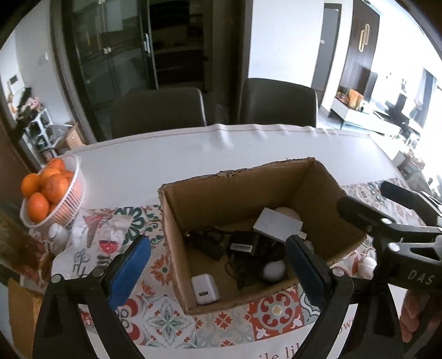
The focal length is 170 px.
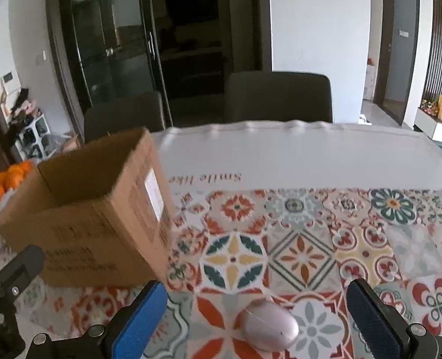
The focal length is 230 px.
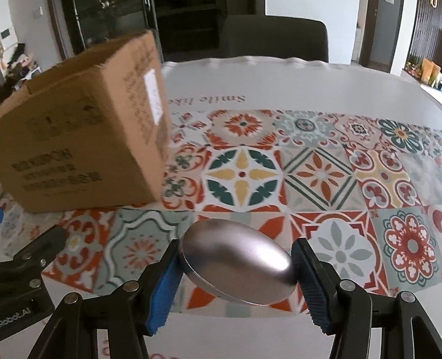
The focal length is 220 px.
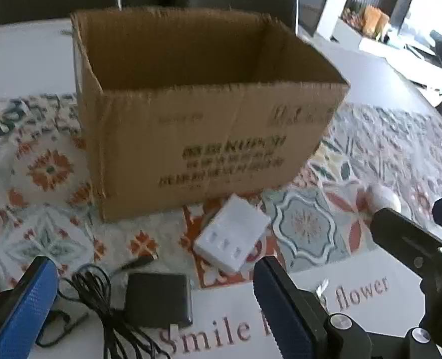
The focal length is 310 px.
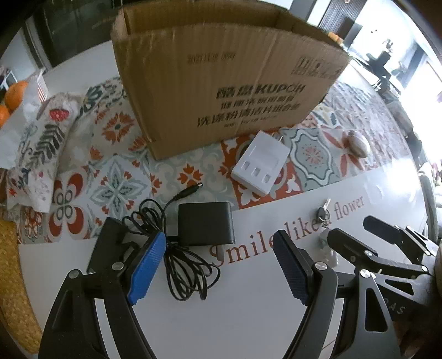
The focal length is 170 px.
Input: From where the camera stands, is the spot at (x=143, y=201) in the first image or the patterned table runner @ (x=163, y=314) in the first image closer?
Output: The patterned table runner @ (x=163, y=314) in the first image
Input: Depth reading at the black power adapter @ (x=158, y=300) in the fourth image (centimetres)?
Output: ~22.2 centimeters
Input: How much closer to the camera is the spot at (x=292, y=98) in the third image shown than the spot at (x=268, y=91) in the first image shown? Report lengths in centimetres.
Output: 32.0 centimeters
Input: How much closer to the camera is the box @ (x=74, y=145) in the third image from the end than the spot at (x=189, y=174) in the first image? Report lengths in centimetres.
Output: 26.1 centimeters
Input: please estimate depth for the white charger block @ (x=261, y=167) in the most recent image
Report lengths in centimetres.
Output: ~19.0 centimeters
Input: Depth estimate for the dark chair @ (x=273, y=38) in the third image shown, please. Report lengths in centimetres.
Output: ~61.6 centimeters
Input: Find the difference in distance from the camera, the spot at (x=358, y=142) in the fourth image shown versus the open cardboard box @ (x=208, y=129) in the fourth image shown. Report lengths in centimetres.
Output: ~26.2 centimeters
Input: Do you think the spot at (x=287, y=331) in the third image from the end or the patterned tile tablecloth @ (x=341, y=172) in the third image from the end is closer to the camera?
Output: The spot at (x=287, y=331) in the third image from the end
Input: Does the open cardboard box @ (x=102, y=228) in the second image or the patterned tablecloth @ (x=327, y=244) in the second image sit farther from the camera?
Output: The patterned tablecloth
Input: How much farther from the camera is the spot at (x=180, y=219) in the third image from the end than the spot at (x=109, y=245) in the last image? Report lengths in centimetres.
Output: 7.5 centimeters
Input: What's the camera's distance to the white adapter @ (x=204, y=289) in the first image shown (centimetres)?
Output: ~20.7 centimeters
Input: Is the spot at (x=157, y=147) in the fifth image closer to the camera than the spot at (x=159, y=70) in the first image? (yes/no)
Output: Yes
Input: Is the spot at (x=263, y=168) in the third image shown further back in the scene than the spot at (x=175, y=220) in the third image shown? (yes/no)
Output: Yes
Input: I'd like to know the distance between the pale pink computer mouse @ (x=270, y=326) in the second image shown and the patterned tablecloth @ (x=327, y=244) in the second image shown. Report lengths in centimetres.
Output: ~14.9 centimeters
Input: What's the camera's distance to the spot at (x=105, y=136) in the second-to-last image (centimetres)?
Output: ~18.9 centimeters
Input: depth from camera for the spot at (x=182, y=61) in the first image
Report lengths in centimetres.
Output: ~241.4 centimeters
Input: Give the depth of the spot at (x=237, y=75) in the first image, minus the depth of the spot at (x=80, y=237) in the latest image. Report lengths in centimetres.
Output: 106.4 centimeters
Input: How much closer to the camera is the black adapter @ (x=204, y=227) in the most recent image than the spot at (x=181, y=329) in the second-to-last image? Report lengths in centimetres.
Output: 8.5 centimeters
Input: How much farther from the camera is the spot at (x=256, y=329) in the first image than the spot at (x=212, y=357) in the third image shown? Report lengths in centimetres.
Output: 7.4 centimeters
